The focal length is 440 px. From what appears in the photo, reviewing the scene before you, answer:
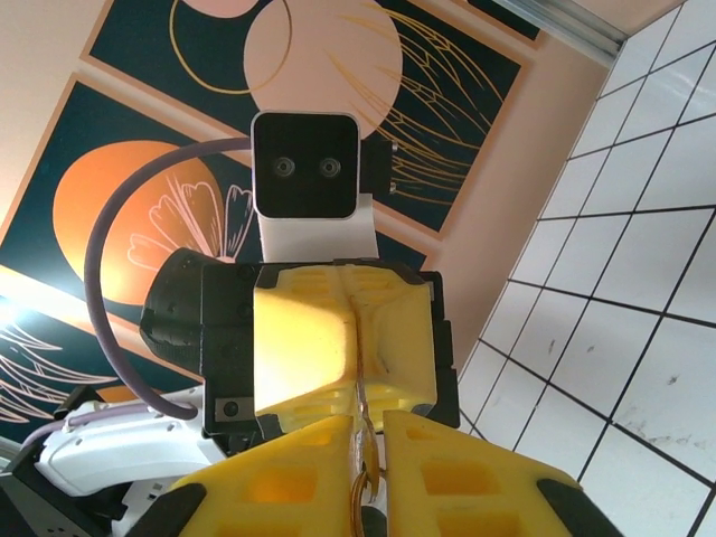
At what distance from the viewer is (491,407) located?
1.805 feet

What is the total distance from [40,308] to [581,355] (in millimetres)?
761

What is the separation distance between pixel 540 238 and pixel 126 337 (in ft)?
2.138

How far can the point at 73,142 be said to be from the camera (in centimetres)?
67.3

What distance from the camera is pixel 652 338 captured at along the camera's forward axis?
36.6 cm

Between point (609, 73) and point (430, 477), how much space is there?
2.566 ft

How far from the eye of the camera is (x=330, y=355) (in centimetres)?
10.1

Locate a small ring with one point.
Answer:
(358, 495)

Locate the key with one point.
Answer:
[361, 448]

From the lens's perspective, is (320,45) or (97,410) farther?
(320,45)

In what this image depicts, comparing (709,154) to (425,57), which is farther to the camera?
(425,57)

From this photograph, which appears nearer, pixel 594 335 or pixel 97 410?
pixel 97 410

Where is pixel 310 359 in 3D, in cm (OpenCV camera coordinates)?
(-1.1, 2.1, 10.5)

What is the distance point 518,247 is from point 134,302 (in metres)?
0.614

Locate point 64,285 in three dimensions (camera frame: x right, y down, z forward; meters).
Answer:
(-0.459, 0.020, 0.686)

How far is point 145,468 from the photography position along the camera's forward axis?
1.085 feet

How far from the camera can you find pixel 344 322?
3.95 inches

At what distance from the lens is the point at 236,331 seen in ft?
0.563

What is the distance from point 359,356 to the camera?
0.099 meters
